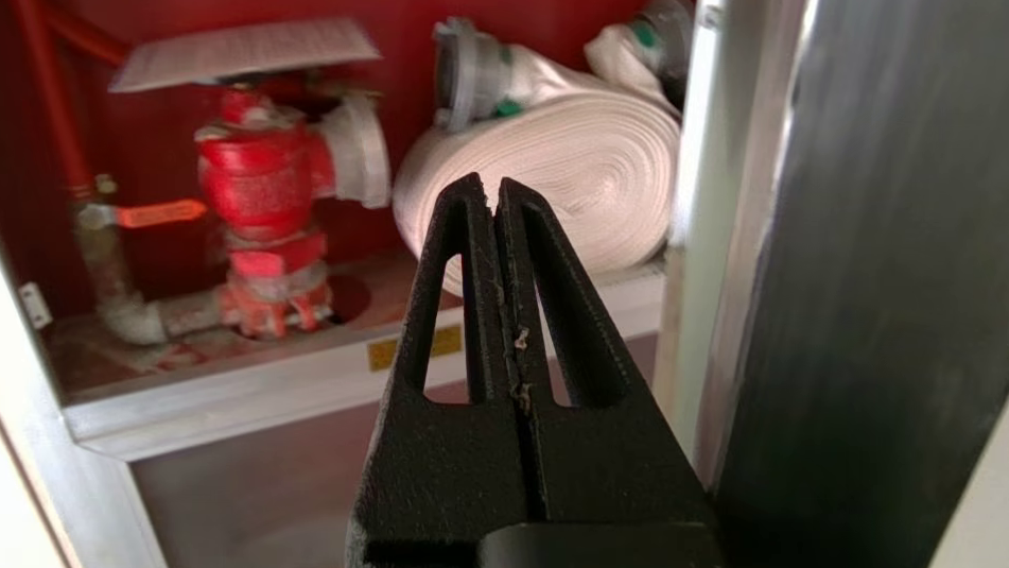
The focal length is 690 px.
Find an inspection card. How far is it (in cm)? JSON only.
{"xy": [244, 49], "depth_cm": 54.7}
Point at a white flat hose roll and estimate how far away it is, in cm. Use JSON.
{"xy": [567, 174], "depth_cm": 66.6}
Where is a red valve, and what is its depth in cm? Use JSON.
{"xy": [260, 186], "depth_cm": 58.8}
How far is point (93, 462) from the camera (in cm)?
61.2
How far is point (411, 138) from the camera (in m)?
0.724
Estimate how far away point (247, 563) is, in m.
0.729
